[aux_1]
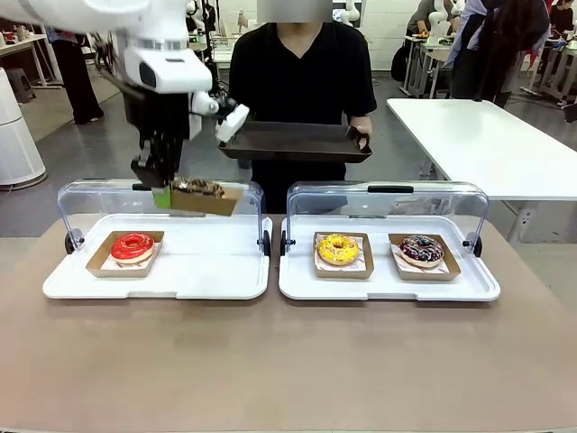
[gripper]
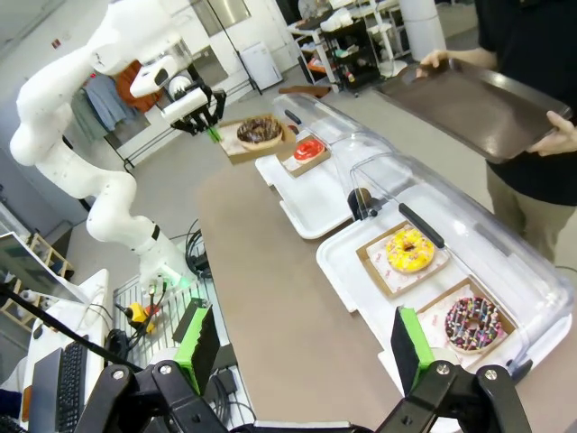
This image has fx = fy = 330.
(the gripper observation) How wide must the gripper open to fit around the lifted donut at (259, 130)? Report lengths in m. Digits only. 0.090
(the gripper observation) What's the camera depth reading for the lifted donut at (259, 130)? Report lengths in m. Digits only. 0.633
